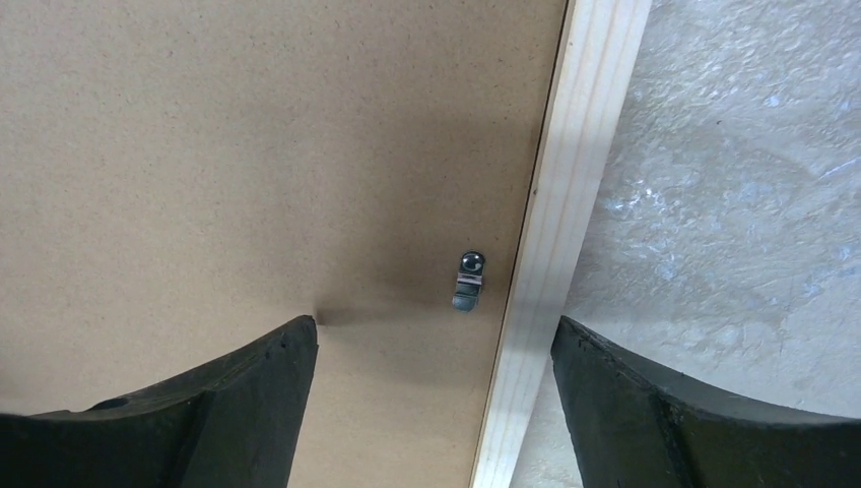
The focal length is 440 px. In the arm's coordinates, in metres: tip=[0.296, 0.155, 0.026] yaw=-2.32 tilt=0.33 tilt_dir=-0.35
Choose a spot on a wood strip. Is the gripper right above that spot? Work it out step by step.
Wood strip: pixel (605, 22)
Going straight down, the gripper lands at: (434, 322)
Gap right in the picture ≈ 0.039 m
Gap up in the picture ≈ 0.093 m
Picture right, in the arm's axes = (cos(yaw), sin(yaw)) = (cos(-2.32), sin(-2.32)) = (-0.681, -0.732)
Picture up, in the arm's axes = (-sin(yaw), cos(yaw)) = (0.732, -0.681)
Move = gap right × picture right + gap up × picture up = 0.039 × (-0.681, -0.732) + 0.093 × (0.732, -0.681) = (0.042, -0.092) m
New position = tip + move = (0.296, 0.155) + (0.042, -0.092) = (0.338, 0.063) m
Length of the move = √(0.042² + (-0.092)²) = 0.101 m
Lined up (within 0.02 m)? 0.101 ≥ 0.02, so no
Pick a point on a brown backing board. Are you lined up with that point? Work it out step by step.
Brown backing board: pixel (267, 153)
Going straight down, the gripper lands at: (434, 322)
Gap right in the picture ≈ -0.047 m
Gap up in the picture ≈ 0.059 m
Picture right, in the arm's axes = (cos(yaw), sin(yaw)) = (cos(-2.32), sin(-2.32)) = (-0.681, -0.732)
Picture up, in the arm's axes = (-sin(yaw), cos(yaw)) = (0.732, -0.681)
Move = gap right × picture right + gap up × picture up = -0.047 × (-0.681, -0.732) + 0.059 × (0.732, -0.681) = (0.075, -0.006) m
New position = tip + move = (0.296, 0.155) + (0.075, -0.006) = (0.371, 0.149) m
Length of the move = √(0.075² + (-0.006)²) = 0.075 m
Lined up (within 0.02 m)? 0.075 ≥ 0.02, so no
